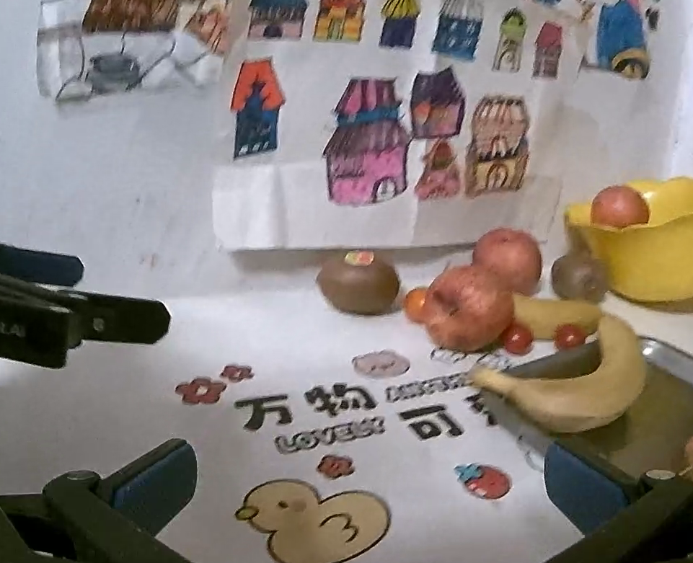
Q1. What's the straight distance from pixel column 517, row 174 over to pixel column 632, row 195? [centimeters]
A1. Approximately 13.8 centimeters.

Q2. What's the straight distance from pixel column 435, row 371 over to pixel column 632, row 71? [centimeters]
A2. Approximately 46.3 centimeters.

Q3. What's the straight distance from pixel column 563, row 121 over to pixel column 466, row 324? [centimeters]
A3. Approximately 30.4 centimeters.

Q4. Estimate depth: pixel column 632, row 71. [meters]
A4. Close to 0.551 meters.

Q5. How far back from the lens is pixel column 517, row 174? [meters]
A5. I'd say 0.533 meters.

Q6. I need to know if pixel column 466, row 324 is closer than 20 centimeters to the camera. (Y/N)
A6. N

